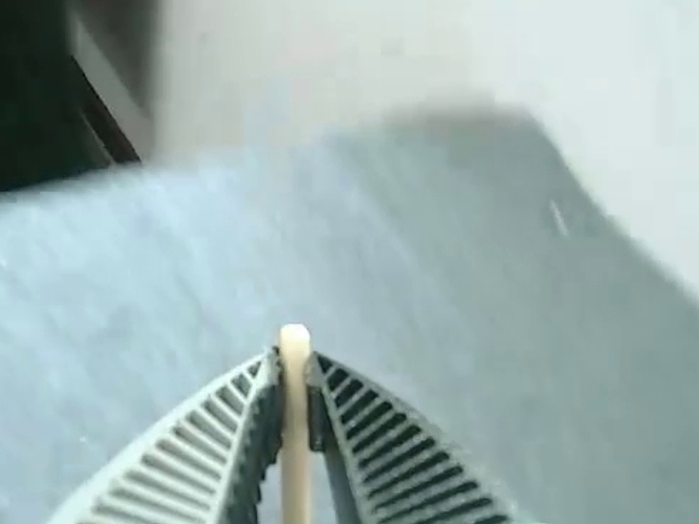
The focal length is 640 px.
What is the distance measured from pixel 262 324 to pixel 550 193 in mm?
229

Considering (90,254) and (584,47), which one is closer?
(90,254)

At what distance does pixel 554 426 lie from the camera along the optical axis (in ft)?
1.154

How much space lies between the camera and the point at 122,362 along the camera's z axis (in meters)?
0.303

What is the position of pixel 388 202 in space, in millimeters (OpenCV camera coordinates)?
(24, -37, 400)

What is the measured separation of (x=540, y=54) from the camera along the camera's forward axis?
49.6 cm

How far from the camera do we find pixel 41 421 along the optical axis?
281 millimetres

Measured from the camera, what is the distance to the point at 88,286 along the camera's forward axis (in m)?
0.317

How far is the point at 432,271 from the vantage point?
382 mm

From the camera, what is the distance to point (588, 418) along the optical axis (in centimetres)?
36.0

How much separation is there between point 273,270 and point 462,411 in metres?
0.126

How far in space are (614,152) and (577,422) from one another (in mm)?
221

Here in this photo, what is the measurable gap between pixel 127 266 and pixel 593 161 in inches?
13.94

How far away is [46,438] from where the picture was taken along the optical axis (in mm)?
278

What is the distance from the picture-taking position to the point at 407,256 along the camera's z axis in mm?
382

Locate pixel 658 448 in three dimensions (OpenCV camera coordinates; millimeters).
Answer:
(171, 103, 361)

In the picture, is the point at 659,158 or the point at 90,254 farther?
the point at 659,158

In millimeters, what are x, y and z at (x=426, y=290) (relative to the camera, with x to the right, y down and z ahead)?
(45, 16, 374)

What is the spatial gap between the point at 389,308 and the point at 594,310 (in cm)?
13.6

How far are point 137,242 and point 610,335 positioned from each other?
281 millimetres
